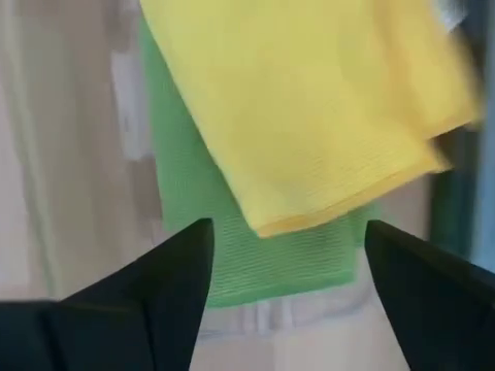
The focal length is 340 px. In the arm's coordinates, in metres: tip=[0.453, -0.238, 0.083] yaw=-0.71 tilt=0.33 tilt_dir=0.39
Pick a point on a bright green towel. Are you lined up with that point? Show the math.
Bright green towel: at (235, 237)
Where the gripper would land: (266, 220)
Gap right in the image: about -0.012 m
Gap up in the image: about -0.012 m
Image right, in the arm's axes = (cos(yaw), sin(yaw)) = (cos(-0.71), sin(-0.71)) = (0.758, -0.652)
Image up, in the arm's axes = (-sin(yaw), cos(yaw)) = (0.652, 0.758)
Move = gap right * image right + gap up * image up = -0.012 * (0.758, -0.652) + (-0.012) * (0.652, 0.758) = (-0.017, -0.001) m
Goal = tip + move = (0.453, -0.238) + (-0.017, -0.001) = (0.436, -0.239) m
Distance to move = sqrt((-0.017)^2 + (-0.001)^2) = 0.017 m
Lined up (within 0.02 m)? 0.017 < 0.02, so yes
